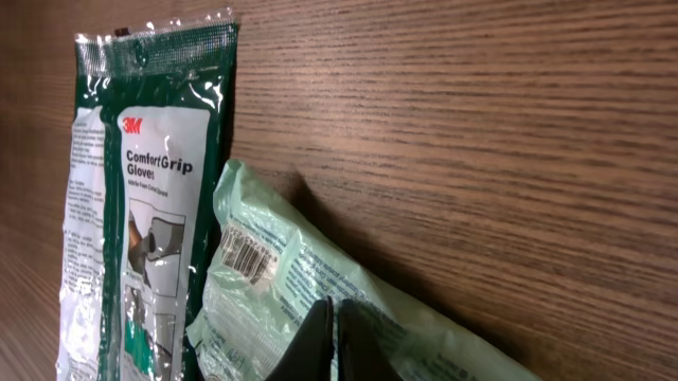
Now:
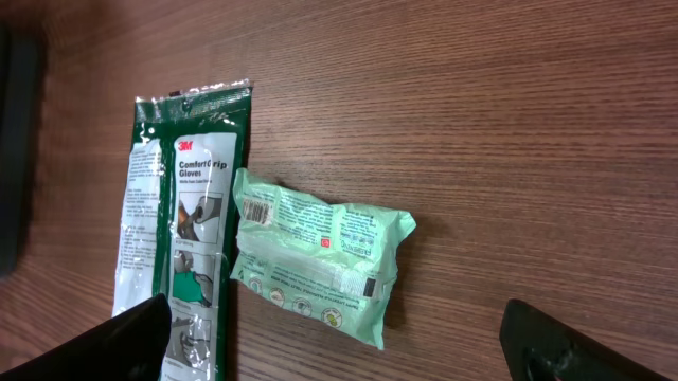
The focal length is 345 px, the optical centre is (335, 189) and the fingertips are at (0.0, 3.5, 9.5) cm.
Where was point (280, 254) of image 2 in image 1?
[270, 356]
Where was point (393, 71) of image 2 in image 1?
out of view
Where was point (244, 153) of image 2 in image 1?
[222, 149]
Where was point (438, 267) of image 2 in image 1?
out of view
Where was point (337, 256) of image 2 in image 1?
out of view
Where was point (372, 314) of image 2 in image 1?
out of view
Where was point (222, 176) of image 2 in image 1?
[186, 185]
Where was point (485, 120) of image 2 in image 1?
out of view
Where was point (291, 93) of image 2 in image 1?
[307, 40]
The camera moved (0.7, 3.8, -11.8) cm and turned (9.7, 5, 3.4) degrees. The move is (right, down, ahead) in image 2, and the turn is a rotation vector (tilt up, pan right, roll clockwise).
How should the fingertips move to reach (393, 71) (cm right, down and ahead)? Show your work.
Same point in image 1: out of view, so can't triangulate
Depth by eye ≈ 21.9 cm
Right of the camera = (x - centre x) × depth / focal length = (393 - 335) × 21.9 / 345 = 3.7 cm
Down from the camera = (y - centre y) × depth / focal length = (71 - 189) × 21.9 / 345 = -7.5 cm
Offset = (right, down, depth) - fingertips = (3.7, -7.5, 21.9) - (0.0, 3.5, 9.5) = (3.7, -11.0, 12.4) cm
If I closed now, would that point be between the fingertips? no
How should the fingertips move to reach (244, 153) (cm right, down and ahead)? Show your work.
Same point in image 1: (222, 149)
Lens distortion: small
Corrected for the turn = (222, 149) rotated by (-9.7, -5, -3.4) degrees = (188, 215)
Shift in y = 215 - 153 = 62 px
Pixels from centre = 215 - 189 = 26 px
Depth = (focal length × move down - pixels from centre × move ahead) / shift = (345 × 3.8 - 26 × (-11.8)) / 62 = (1311 - (-306.8)) / 62 = 1617.8 / 62 = 26.1 cm
Right of the camera = (x - centre x) × depth / focal length = (244 - 335) × 26.1 / 345 = -6.9 cm
Down from the camera = (y - centre y) × depth / focal length = (153 - 189) × 26.1 / 345 = -2.7 cm
Offset = (right, down, depth) - fingertips = (-6.9, -2.7, 26.1) - (0.0, 3.5, 9.5) = (-6.9, -6.2, 16.6) cm
If I closed now, would that point be between the fingertips? no
